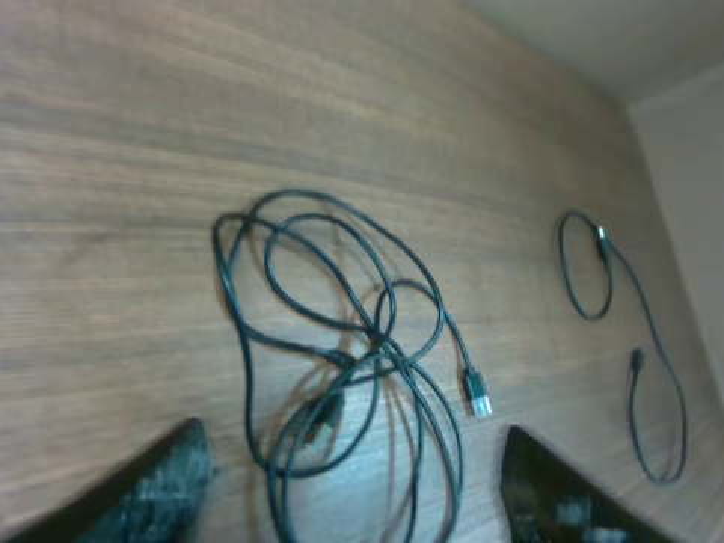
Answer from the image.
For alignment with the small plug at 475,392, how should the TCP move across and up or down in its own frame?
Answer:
8.1 cm to the right, then 15.5 cm down.
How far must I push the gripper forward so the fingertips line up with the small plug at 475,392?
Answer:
~20.1 cm.
